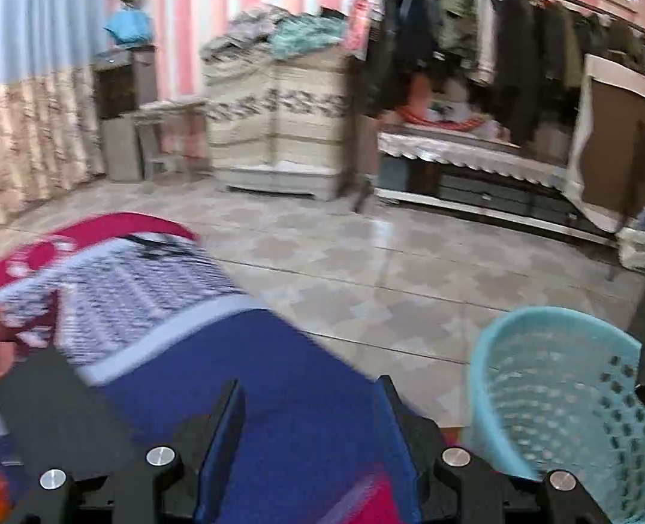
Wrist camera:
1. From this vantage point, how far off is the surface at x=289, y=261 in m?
1.42 m
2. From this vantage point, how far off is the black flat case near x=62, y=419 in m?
0.17 m
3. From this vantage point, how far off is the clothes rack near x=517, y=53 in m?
1.32 m
